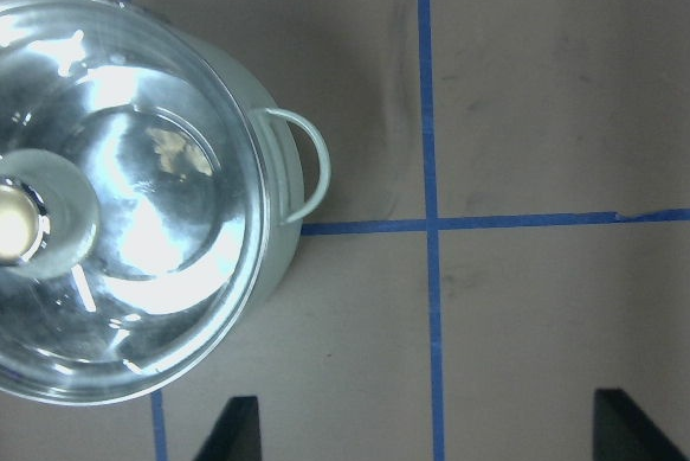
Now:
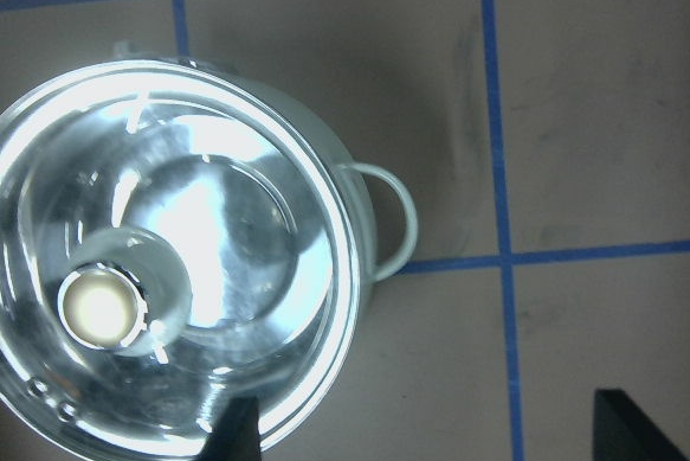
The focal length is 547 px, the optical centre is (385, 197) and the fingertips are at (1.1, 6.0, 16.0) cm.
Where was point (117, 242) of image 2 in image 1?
[31, 163]
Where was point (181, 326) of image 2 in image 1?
[86, 255]
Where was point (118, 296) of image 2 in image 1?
[22, 214]
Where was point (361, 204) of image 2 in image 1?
[278, 148]
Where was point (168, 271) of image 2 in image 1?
[78, 198]
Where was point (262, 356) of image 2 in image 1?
[179, 309]
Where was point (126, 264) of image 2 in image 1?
[34, 185]
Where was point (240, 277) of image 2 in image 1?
[163, 227]
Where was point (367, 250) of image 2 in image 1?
[281, 192]
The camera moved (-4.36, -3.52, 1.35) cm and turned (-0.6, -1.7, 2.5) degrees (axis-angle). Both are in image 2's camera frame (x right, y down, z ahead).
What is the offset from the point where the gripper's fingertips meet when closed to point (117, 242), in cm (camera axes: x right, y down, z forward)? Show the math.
Match in image 1: (31, 163)
Lens distortion: small
Without the rotation = (31, 163) rotated by (0.6, 1.7, -2.5) degrees = (52, 173)
Parallax in y = 173 − 242 = -69 px
Pixels from centre = 173 − 197 = -24 px
Depth = (focal length × move down − pixels from centre × move ahead) / parallax = (547 × (-3.52) − (-24) × 1.35) / (-69) = (-1925.44 − (-32.4)) / (-69) = -1893.04 / (-69) = 27.4 cm
Right of the camera = (x − centre x) × depth / focal length = (117 − 385) × 27.4 / 547 = -13.4 cm
Down from the camera = (y − centre y) × depth / focal length = (242 − 197) × 27.4 / 547 = 2.3 cm
From the fingertips = (right, down, depth) − fingertips = (-13.4, 2.3, 27.4) − (1.1, 6.0, 16.0) = (-14.5, -3.7, 11.4) cm
Would the fingertips close on that exact spot? no
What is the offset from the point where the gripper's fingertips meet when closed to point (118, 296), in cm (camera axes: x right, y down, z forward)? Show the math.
Match in image 1: (22, 214)
Lens distortion: small
Without the rotation = (22, 214) rotated by (0.6, 1.7, -2.5) degrees = (46, 223)
Parallax in y = 223 − 296 = -73 px
Pixels from centre = 223 − 197 = 26 px
Depth = (focal length × move down − pixels from centre × move ahead) / parallax = (547 × (-3.52) − 26 × 1.35) / (-73) = (-1925.44 − 35.1) / (-73) = -1960.54 / (-73) = 26.9 cm
Right of the camera = (x − centre x) × depth / focal length = (118 − 385) × 26.9 / 547 = -13.1 cm
Down from the camera = (y − centre y) × depth / focal length = (296 − 197) × 26.9 / 547 = 4.9 cm
From the fingertips = (right, down, depth) − fingertips = (-13.1, 4.9, 26.9) − (1.1, 6.0, 16.0) = (-14.2, -1.1, 10.9) cm
Would the fingertips close on that exact spot? no
